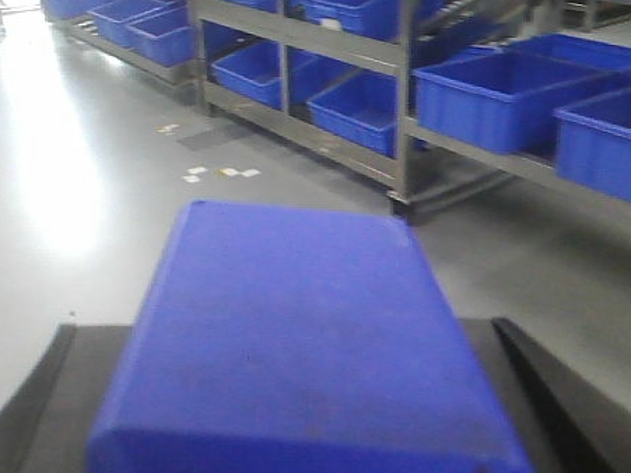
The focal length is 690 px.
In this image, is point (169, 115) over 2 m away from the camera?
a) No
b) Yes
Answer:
b) Yes
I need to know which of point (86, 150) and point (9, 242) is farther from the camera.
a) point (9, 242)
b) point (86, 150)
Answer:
b) point (86, 150)
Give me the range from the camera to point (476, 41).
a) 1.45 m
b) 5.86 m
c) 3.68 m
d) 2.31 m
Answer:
d) 2.31 m
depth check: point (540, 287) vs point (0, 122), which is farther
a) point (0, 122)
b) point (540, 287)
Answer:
a) point (0, 122)
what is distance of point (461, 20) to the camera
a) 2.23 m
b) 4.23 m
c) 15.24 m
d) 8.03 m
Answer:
a) 2.23 m
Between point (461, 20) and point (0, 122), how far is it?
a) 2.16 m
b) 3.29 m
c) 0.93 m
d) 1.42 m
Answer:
a) 2.16 m
